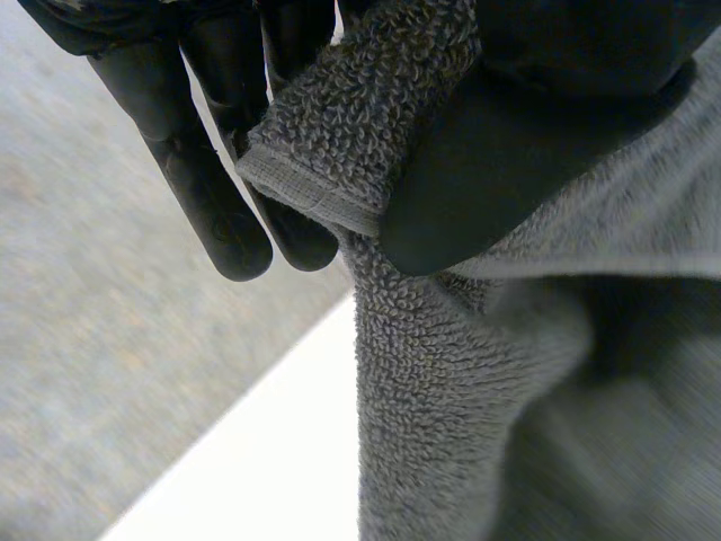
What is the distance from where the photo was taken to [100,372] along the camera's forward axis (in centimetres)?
58.9

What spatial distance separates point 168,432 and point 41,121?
44.1cm

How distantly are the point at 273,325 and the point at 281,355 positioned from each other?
1.93 inches

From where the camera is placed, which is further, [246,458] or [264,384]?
[264,384]

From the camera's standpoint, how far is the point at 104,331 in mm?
587

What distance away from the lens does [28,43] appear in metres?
0.535

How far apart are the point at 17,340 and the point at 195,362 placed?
8.48 inches

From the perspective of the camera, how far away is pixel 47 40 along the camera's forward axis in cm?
54.2

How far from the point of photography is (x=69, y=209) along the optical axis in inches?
22.15

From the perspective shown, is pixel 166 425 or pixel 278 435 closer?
pixel 278 435

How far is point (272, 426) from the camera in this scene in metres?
0.525

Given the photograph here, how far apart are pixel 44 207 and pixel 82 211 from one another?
0.042 metres

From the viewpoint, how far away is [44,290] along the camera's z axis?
559 mm

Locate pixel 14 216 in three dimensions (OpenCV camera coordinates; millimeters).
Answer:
(-429, -71, 541)

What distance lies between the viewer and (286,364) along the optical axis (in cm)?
65.1

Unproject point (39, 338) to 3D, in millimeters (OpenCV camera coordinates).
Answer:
(-411, 82, 560)
